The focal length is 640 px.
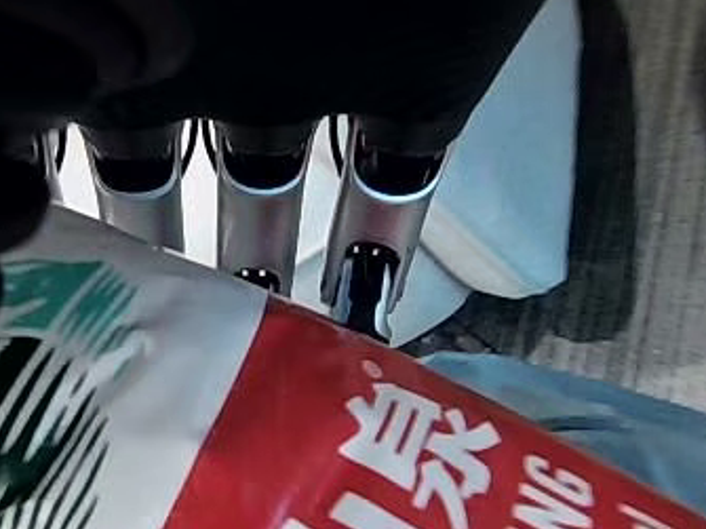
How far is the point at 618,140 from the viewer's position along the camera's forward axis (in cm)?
64.5

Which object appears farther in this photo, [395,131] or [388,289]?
[388,289]

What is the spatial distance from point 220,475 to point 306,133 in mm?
76

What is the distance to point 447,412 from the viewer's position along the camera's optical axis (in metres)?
0.087

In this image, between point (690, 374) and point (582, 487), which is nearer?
point (582, 487)

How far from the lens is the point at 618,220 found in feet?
1.976

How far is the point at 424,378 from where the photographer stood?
91mm

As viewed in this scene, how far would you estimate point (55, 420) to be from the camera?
0.071m

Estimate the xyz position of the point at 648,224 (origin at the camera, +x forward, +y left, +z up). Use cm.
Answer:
(58.4, -23.1, 2.9)

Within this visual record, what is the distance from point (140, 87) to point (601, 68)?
0.700 meters

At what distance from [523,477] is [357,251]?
71mm

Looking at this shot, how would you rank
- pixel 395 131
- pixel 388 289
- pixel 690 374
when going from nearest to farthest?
1. pixel 395 131
2. pixel 388 289
3. pixel 690 374

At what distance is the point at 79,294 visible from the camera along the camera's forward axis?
8.0 cm

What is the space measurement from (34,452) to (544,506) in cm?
6.2

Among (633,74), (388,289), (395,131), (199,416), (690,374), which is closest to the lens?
(199,416)

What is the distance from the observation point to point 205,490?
2.75 inches

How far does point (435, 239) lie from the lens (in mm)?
500

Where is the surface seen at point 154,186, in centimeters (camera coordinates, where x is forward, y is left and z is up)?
(12.9, 4.1, 1.7)

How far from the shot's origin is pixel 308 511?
72 millimetres

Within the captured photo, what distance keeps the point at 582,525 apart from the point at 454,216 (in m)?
0.390

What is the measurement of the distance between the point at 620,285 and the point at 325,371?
0.531 m

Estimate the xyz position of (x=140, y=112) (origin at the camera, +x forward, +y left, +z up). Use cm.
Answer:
(7.7, 2.6, 1.9)

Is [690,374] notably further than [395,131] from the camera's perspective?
Yes
